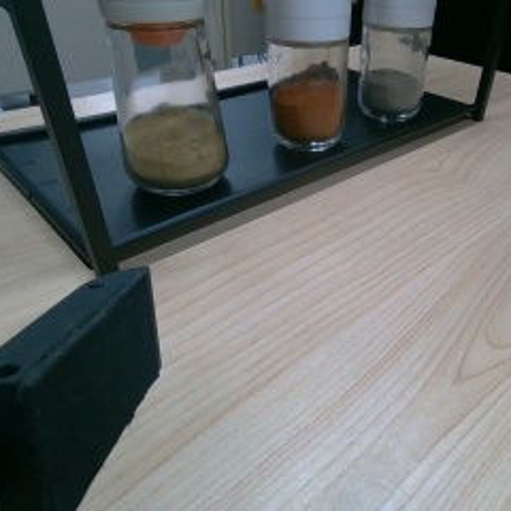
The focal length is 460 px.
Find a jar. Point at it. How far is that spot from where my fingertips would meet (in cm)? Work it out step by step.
Where the fingertips would meet: at (360, 286), depth ≈ 11.4 cm
Jar: at (167, 92), depth ≈ 28.0 cm
Forward = object depth − fingertip depth = 28.0 − 11.4 = 16.6 cm
Right of the fingertips ≈ -10.3 cm
Down from the fingertips ≈ -10.7 cm
Distance = √(forward² + right² + down²) = √(16.6² + (-10.3)² + (-10.7)²) = 22.3 cm
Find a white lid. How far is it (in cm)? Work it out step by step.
Pixel: (307, 26)
Opposite edges: (267, 21), (348, 21)
Apparent size = 348 − 267 = 81 px
Actual size ≈ 6.0 cm
Depth = focal length × actual size ÷ apparent size = 460 × 6.0 ÷ 81 = 34.1 cm
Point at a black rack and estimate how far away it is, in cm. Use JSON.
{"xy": [60, 160], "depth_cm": 21.7}
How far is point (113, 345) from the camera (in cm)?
7.6
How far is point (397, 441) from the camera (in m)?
0.18
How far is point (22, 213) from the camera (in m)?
0.31
